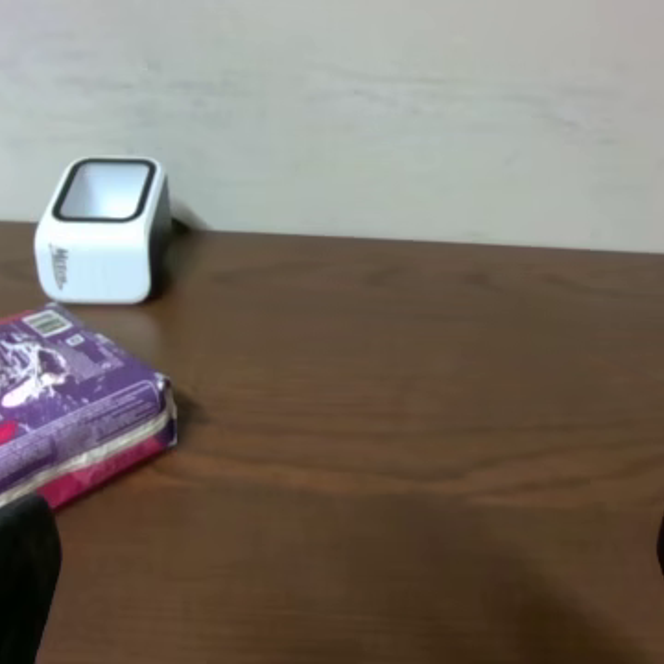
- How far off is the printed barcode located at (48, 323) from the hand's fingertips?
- Roughly 31.3 centimeters.
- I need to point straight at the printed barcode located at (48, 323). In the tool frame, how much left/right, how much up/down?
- 17.8 centimeters left, then 7.1 centimeters down.
